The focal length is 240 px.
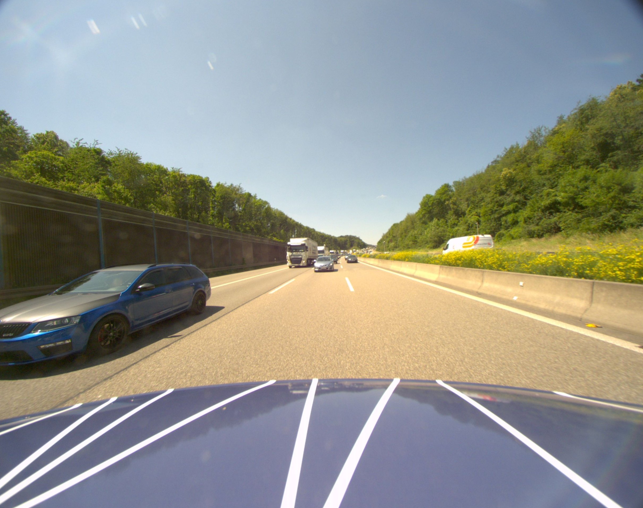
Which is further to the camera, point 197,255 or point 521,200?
point 521,200

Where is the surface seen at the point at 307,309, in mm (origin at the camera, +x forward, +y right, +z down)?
(7355, -453, 1714)

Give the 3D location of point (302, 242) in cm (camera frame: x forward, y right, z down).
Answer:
(3164, -255, -150)

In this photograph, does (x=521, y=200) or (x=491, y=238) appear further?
(x=521, y=200)

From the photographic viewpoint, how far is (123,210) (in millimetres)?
14367

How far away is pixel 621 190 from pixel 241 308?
44.1 meters

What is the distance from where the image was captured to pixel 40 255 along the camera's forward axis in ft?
32.8

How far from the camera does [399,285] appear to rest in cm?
1220

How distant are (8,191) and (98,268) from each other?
4567mm

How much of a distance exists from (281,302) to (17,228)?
11078 mm

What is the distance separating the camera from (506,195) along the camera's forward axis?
50710 mm

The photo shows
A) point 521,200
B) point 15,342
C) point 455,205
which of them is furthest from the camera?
point 455,205

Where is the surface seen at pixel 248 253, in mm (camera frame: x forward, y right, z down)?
(34110, -10541, -73)

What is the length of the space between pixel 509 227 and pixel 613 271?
53.9 metres

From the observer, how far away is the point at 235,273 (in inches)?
989

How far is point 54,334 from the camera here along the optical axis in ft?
11.2

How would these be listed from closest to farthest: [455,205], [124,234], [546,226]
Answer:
[124,234]
[546,226]
[455,205]

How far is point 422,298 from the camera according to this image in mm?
8489

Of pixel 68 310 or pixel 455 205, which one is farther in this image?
pixel 455 205

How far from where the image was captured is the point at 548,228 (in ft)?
118

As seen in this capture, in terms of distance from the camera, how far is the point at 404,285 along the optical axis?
11674 mm

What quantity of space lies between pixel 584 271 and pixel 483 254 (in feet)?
13.5

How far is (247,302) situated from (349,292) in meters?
4.17
